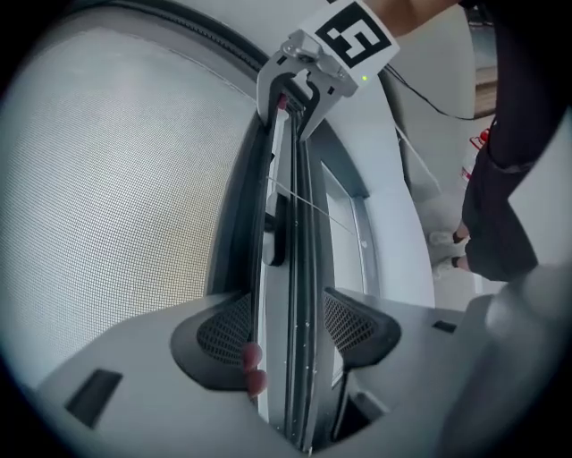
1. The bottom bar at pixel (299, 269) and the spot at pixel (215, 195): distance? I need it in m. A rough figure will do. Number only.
0.16
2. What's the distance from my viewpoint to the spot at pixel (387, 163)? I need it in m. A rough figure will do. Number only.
0.59
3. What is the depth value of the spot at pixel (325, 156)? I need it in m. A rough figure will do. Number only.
0.60
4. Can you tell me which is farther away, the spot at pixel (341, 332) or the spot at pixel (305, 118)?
spot at pixel (305, 118)
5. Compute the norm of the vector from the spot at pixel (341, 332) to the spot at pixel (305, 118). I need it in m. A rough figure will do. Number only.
0.24
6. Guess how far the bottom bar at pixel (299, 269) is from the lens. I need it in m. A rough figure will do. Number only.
0.18
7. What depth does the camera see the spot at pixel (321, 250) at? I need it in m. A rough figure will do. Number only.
0.20
